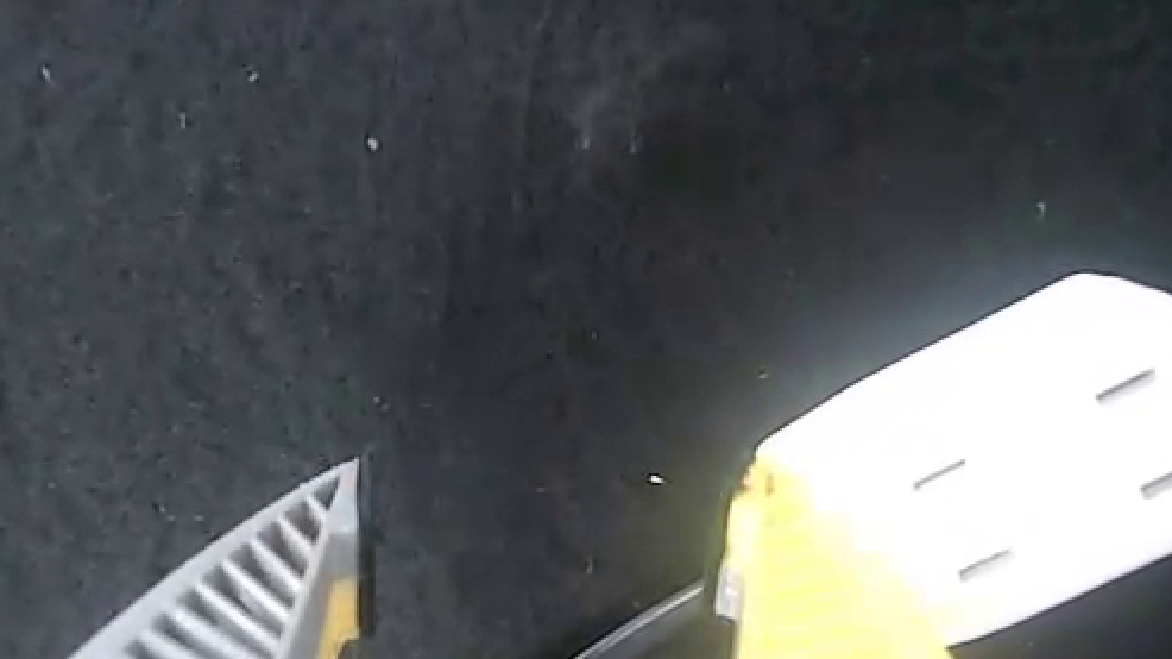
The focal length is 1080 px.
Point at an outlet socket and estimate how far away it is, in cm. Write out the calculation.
Pixel: (1032, 443)
Opposite edges: (949, 335), (1078, 595)
Span in pixels = √((1078 − 949)² + (595 − 335)²) = 290 px
Real span ≈ 3.2 cm
Depth = focal length × real span ÷ span in pixels = 1080 × 3.2 ÷ 290 = 11.9 cm
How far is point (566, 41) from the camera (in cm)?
14.1
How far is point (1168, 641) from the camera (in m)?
0.144
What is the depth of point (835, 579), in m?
0.107
